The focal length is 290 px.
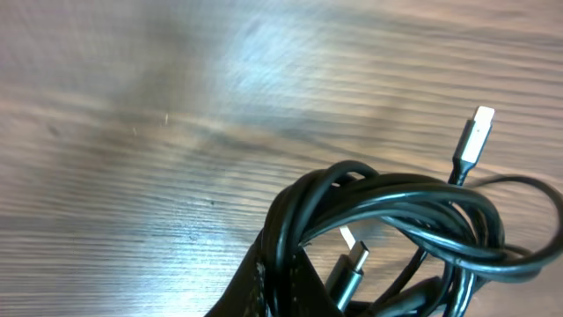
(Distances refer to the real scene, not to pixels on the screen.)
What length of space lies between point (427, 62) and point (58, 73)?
9.10 inches

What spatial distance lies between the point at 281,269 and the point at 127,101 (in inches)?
5.27

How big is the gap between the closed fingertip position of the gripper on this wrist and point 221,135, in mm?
105

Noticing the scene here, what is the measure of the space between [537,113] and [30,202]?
0.382m

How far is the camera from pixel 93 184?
168 mm

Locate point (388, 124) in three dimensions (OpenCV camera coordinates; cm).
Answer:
(7.8, -2.5, 21.0)

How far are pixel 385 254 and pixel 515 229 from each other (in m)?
0.148

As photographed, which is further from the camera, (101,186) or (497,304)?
(497,304)

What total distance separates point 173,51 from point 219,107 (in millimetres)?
40

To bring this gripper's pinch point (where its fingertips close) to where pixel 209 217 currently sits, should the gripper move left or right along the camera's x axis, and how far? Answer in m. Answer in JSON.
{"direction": "left", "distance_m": 0.048}

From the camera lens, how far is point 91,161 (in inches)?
6.46

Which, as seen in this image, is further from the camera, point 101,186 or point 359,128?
point 359,128

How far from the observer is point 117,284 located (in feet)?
0.616

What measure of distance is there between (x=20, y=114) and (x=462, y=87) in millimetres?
288

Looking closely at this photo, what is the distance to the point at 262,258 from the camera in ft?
0.278

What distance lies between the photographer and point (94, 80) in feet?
0.506

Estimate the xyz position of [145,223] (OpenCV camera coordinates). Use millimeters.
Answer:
(-88, 41, 182)

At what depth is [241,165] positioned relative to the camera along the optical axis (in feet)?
0.618

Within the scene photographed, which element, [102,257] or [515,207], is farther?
[515,207]

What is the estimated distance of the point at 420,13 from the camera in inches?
7.66

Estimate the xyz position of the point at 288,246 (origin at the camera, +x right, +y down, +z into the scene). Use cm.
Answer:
(0.2, 2.6, 8.7)

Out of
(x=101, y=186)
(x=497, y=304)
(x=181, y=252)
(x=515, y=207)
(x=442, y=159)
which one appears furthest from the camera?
(x=497, y=304)

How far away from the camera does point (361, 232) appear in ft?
0.755

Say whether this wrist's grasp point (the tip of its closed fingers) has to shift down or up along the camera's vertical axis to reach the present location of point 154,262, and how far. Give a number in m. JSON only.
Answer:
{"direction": "down", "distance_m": 0.036}

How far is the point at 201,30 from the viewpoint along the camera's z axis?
162 millimetres

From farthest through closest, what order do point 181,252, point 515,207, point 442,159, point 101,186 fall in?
point 515,207
point 442,159
point 181,252
point 101,186

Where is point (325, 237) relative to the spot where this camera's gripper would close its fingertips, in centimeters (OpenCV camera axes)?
(3.4, 2.7, 12.6)
